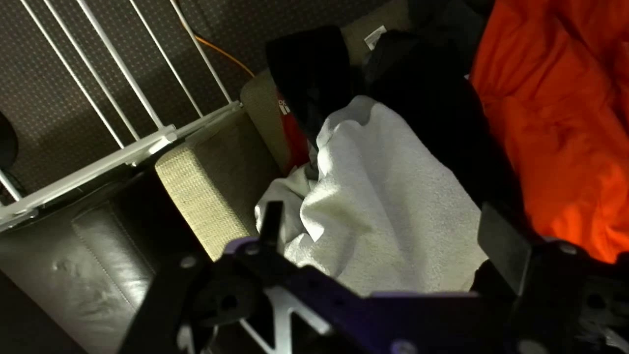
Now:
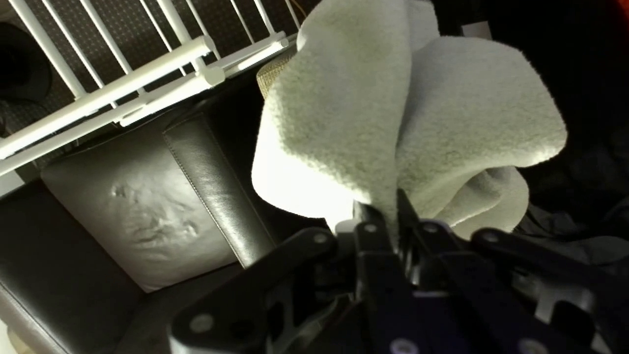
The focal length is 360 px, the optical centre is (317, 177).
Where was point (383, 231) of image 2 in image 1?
on the gripper
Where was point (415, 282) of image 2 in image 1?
on the gripper
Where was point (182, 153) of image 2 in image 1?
[92, 241]
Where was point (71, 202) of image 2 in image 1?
[17, 276]
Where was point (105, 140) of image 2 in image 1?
[47, 214]
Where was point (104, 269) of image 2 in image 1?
[51, 342]
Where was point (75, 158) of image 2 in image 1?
[19, 232]
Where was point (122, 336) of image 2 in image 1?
out of view
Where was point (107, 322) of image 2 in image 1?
out of view
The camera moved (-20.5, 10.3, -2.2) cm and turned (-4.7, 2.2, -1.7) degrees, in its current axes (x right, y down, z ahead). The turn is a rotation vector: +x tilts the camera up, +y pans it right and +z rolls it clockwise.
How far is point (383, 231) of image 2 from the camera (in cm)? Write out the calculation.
In image 1: it moves with the camera, so can't triangulate
Depth by eye: about 12.8 cm
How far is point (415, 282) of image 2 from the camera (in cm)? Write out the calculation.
In image 1: it moves with the camera, so can't triangulate
Depth by eye: about 13.3 cm
